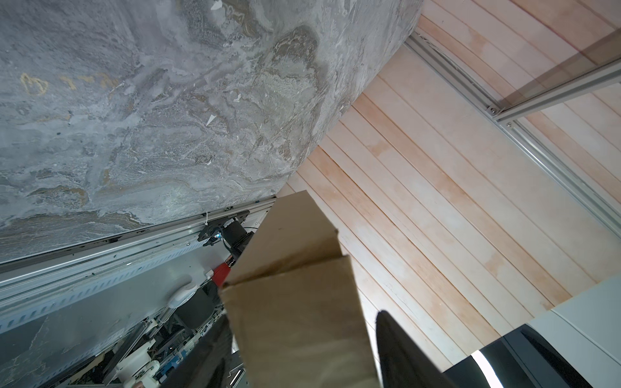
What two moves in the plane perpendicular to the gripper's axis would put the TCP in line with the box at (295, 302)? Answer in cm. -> left by 0.2 / up by 1.9
